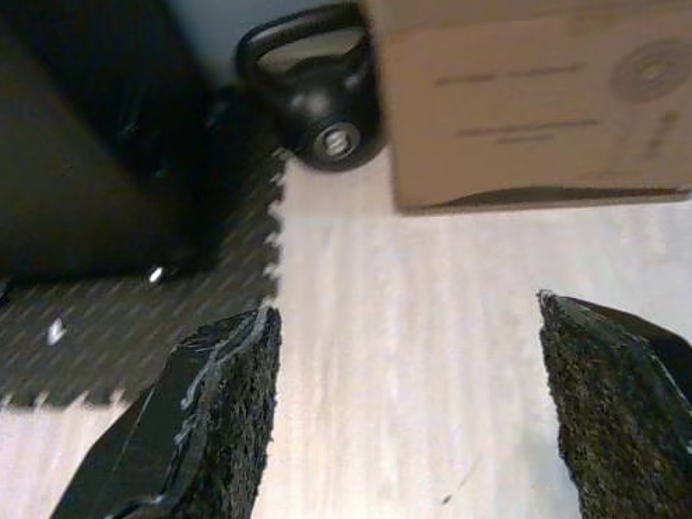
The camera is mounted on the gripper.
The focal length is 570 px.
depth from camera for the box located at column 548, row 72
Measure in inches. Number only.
23.9
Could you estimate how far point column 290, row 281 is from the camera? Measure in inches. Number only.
32.6
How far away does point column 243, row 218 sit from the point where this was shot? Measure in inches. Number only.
34.6
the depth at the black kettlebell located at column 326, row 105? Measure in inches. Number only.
33.1
